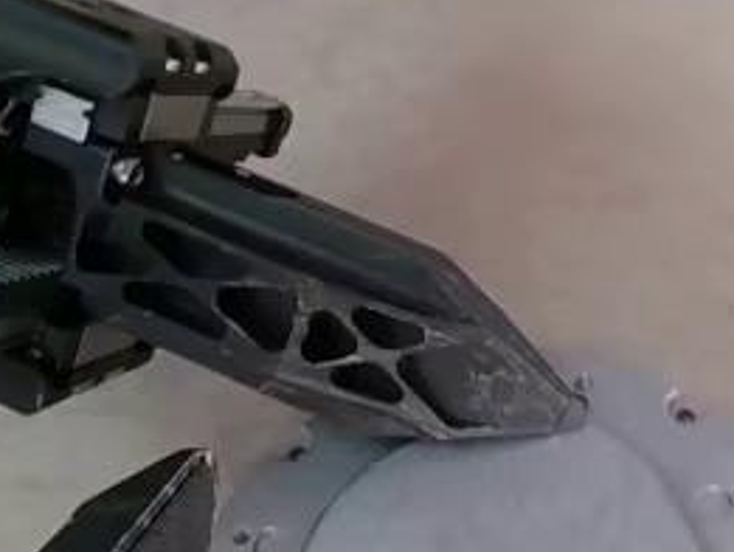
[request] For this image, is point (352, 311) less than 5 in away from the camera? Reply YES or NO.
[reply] NO
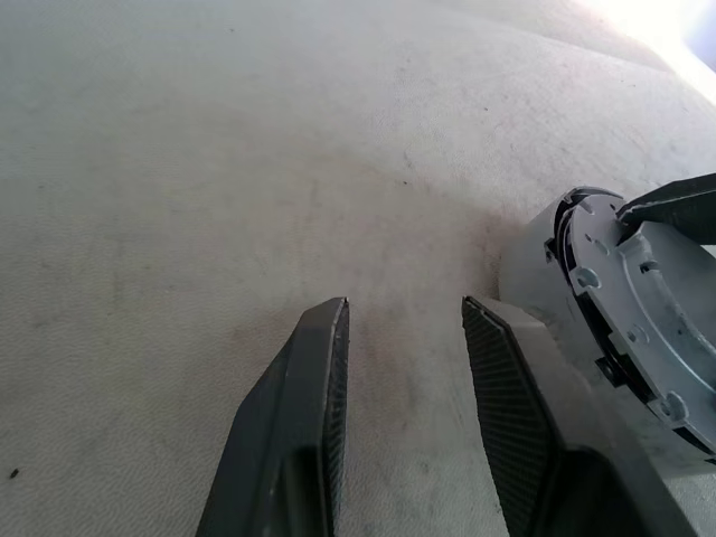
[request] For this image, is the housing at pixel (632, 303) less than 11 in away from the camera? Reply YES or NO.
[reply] YES
